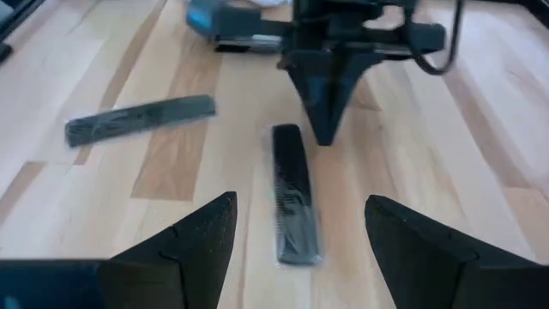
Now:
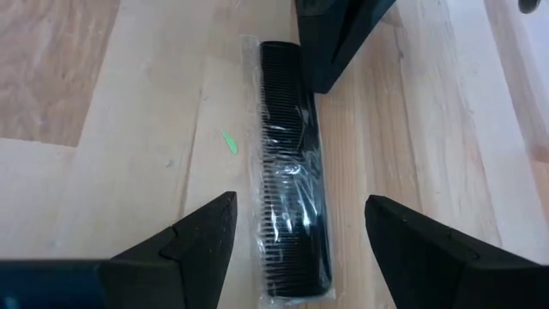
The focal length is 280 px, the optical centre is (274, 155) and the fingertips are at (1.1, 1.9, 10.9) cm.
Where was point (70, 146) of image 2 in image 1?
[189, 201]
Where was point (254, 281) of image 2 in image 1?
[271, 255]
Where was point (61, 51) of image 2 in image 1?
[182, 155]
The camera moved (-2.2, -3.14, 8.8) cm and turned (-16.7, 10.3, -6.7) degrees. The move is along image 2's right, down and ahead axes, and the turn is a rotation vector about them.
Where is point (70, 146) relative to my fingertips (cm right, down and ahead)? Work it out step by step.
Match in image 1: (189, 201)
Lens distortion: small
Corrected for the turn = (189, 201) rotated by (16.7, -10.3, 6.7) degrees = (130, 105)
Parallax in x = 130 − 70 = 60 px
Pixels from centre = 130 − 274 = -144 px
Depth = (focal length × move right − pixels from centre × move ahead) ÷ parallax = (280 × (-2.2) − (-144) × 8.8) ÷ 60 = (-616 − (-1267.2)) ÷ 60 = 651.2 ÷ 60 = 10.9 cm
Right of the camera = (x − centre x) × depth ÷ focal length = (70 − 274) × 10.9 ÷ 280 = -7.9 cm
Down from the camera = (y − centre y) × depth ÷ focal length = (146 − 155) × 10.9 ÷ 280 = -0.4 cm
From the fingertips = (right, down, depth) − fingertips = (-7.9, -0.4, 10.9) − (1.1, 1.9, 10.9) = (-9.0, -2.3, 0.0) cm
Between the fingers? no
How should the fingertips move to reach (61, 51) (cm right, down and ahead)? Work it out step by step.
Match in image 1: (182, 155)
Lens distortion: small
Corrected for the turn = (182, 155) rotated by (16.7, -10.3, 6.7) degrees = (121, 52)
Parallax in x = 121 − 61 = 60 px
Pixels from centre = 121 − 274 = -153 px
Depth = (focal length × move right − pixels from centre × move ahead) ÷ parallax = (280 × (-2.2) − (-153) × 8.8) ÷ 60 = (-616 − (-1346.4)) ÷ 60 = 730.4 ÷ 60 = 12.2 cm
Right of the camera = (x − centre x) × depth ÷ focal length = (61 − 274) × 12.2 ÷ 280 = -9.3 cm
Down from the camera = (y − centre y) × depth ÷ focal length = (51 − 155) × 12.2 ÷ 280 = -4.5 cm
From the fingertips = (right, down, depth) − fingertips = (-9.3, -4.5, 12.2) − (1.1, 1.9, 10.9) = (-10.4, -6.4, 1.3) cm
Between the fingers? no
